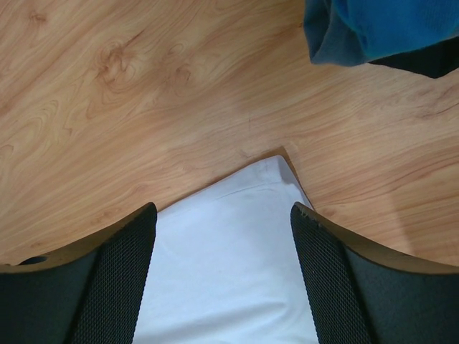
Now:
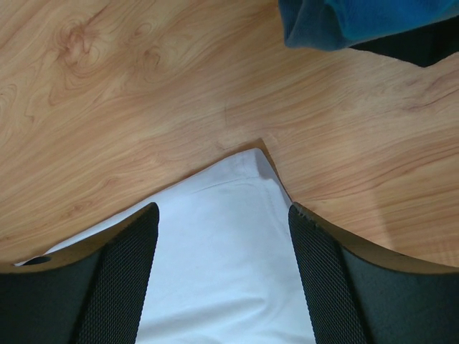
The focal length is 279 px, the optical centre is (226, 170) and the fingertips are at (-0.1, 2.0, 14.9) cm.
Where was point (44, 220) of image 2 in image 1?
[74, 226]
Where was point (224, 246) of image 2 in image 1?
[245, 251]
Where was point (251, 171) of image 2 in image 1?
[275, 177]
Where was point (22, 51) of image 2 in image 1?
[66, 71]
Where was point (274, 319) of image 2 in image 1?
[294, 324]
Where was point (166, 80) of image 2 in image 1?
[195, 94]
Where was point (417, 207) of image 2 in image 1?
[434, 210]
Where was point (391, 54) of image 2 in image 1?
[404, 68]
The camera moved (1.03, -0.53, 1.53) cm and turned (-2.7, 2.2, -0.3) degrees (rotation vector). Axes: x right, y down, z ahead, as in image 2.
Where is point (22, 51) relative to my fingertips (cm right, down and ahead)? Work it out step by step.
Same point in image 1: (66, 71)
Lens distortion: small
Corrected for the turn = (66, 71) rotated by (2.7, -2.2, 0.3) degrees = (49, 52)
Shift in x = 49 - 22 = 27 px
Pixels from centre = 49 - 226 = -177 px
Depth = (focal length * move right - pixels from centre * move ahead) / shift = (279 * 1.03 - (-177) * 1.53) / 27 = (287.37 - (-270.81)) / 27 = 558.18 / 27 = 20.7 cm
Right of the camera ~ -15.4 cm
Down from the camera ~ -9.0 cm
Offset = (right, down, depth) - fingertips = (-15.4, -9.0, 20.7) - (-0.1, 2.0, 14.9) = (-15.3, -11.0, 5.8) cm
Between the fingers? no
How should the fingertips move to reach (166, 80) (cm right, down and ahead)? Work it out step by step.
Same point in image 1: (195, 94)
Lens distortion: small
Corrected for the turn = (195, 94) rotated by (2.7, -2.2, 0.3) degrees = (184, 79)
Shift in x = 184 - 166 = 18 px
Pixels from centre = 184 - 226 = -42 px
Depth = (focal length * move right - pixels from centre * move ahead) / shift = (279 * 1.03 - (-42) * 1.53) / 18 = (287.37 - (-64.26)) / 18 = 351.63 / 18 = 19.5 cm
Right of the camera = (x - centre x) * depth / focal length = (166 - 226) * 19.5 / 279 = -4.2 cm
Down from the camera = (y - centre y) * depth / focal length = (80 - 170) * 19.5 / 279 = -6.3 cm
Offset = (right, down, depth) - fingertips = (-4.2, -6.3, 19.5) - (-0.1, 2.0, 14.9) = (-4.1, -8.3, 4.6) cm
Between the fingers? no
